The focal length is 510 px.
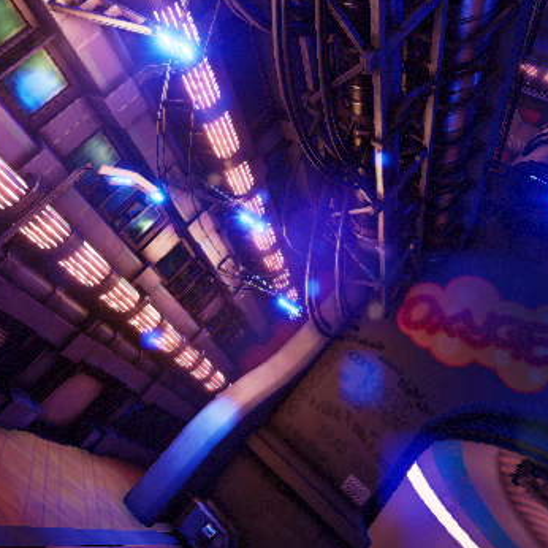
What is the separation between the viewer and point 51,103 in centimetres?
1014

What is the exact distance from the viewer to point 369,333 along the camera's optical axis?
68.3ft

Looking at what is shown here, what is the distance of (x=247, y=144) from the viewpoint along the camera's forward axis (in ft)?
48.1

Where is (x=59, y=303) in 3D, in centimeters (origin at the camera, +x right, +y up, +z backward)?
(-537, -69, -1290)

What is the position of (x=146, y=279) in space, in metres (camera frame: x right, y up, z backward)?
(-3.60, -0.11, -14.44)

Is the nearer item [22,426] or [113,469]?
[22,426]

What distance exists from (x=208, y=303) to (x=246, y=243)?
2.89 meters

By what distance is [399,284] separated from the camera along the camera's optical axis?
20.2 meters

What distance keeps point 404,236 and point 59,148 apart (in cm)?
1381

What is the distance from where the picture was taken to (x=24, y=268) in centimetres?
1166

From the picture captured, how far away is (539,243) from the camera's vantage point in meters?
21.1

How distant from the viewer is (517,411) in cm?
1925

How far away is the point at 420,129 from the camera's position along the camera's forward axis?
45.8 feet

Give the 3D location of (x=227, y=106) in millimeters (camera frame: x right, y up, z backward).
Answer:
(-1150, 4143, -12223)

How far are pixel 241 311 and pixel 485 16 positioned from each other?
44.3 ft

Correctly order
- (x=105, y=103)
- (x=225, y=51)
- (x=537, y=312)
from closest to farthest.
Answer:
1. (x=105, y=103)
2. (x=225, y=51)
3. (x=537, y=312)

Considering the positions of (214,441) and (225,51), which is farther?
(214,441)

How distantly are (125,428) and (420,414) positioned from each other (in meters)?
11.0

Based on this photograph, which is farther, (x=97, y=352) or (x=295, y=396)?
(x=295, y=396)

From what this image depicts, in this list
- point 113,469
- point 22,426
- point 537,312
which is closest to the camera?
point 22,426

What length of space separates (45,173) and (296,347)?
38.4ft

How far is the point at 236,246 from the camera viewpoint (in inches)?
717

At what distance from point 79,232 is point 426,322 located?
46.9 ft
